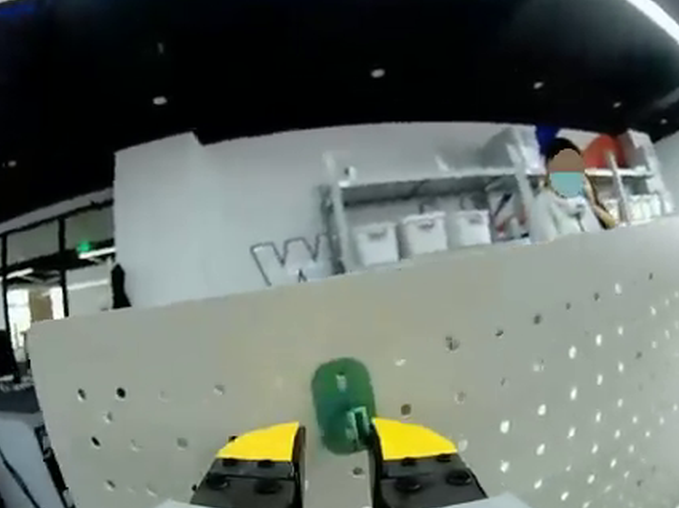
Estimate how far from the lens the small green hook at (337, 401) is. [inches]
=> approx. 5.3 in
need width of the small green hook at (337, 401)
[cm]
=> approx. 2.5 cm
